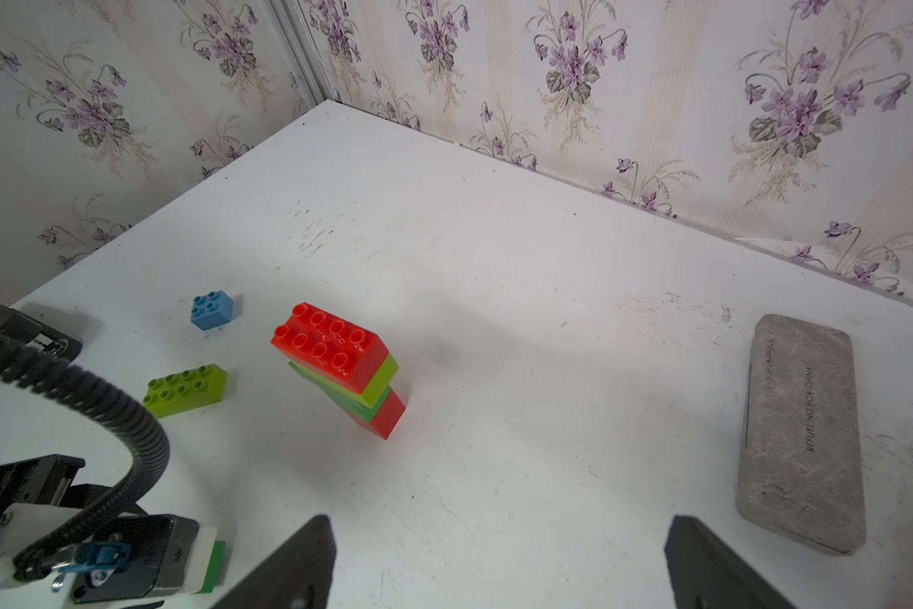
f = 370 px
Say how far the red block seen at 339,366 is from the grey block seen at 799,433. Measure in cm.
31.8
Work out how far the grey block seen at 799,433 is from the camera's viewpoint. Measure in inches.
10.5
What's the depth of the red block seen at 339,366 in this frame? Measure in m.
0.212
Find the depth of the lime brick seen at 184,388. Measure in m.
0.361
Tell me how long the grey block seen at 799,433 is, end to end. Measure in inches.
6.4
